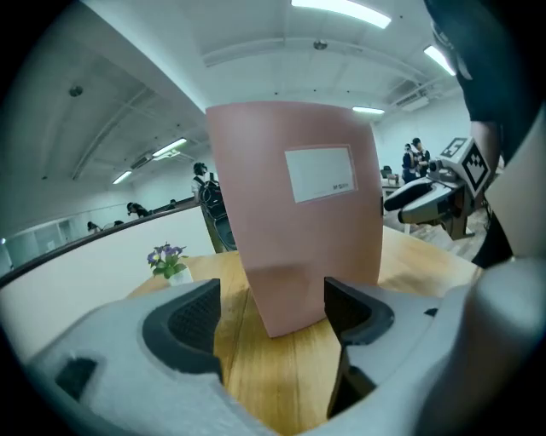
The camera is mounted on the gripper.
Tell me by how much pixel 186,190 is farther from the camera than pixel 320,260. Roughly is fine. Write numbers in words.

Four hundred seven centimetres.

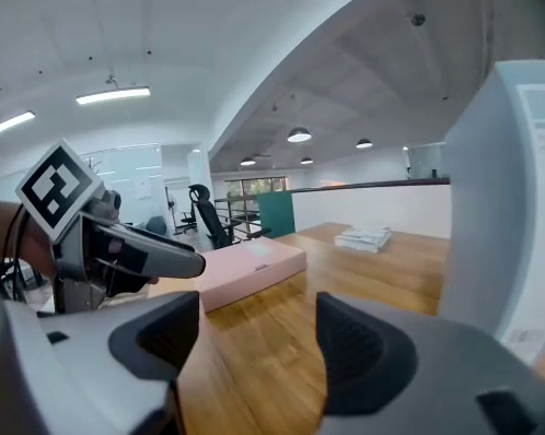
Tell me by how much pixel 206,109 is farther from the camera than pixel 253,105. Roughly is fine. Write numbers in words.

One hundred thirty-five centimetres.

